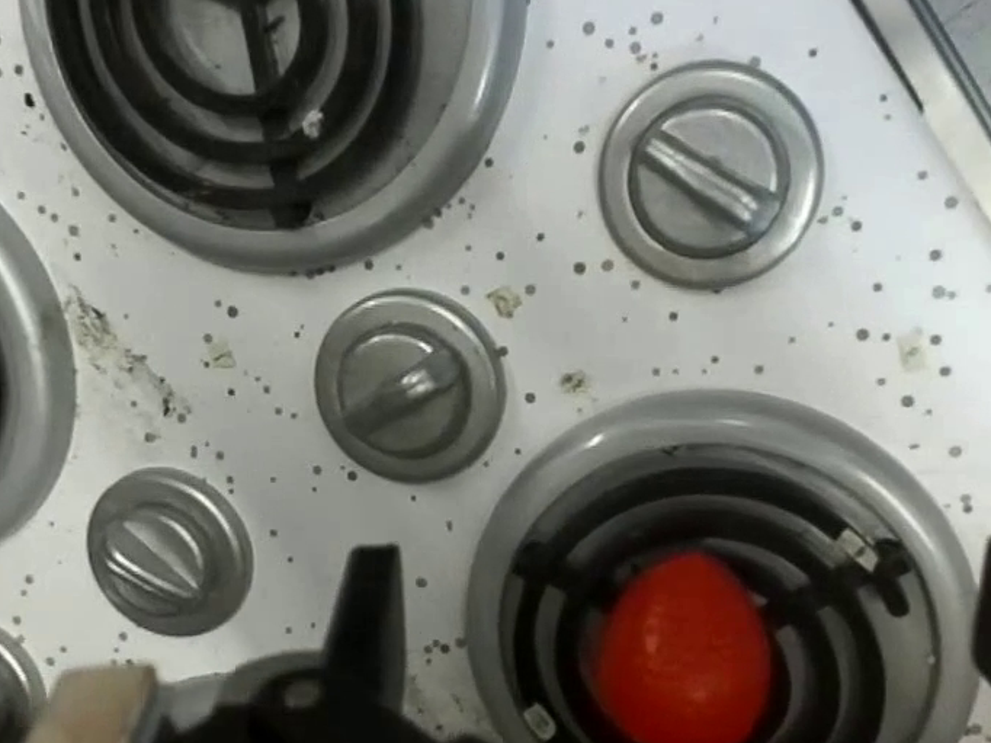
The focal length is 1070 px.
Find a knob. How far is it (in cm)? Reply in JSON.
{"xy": [410, 386], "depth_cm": 28.3}
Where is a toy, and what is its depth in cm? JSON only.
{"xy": [685, 657], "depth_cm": 26.1}
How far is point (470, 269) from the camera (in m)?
0.29
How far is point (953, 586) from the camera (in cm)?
26.6
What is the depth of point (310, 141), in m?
0.28
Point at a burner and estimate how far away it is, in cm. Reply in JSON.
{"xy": [718, 416], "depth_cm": 27.3}
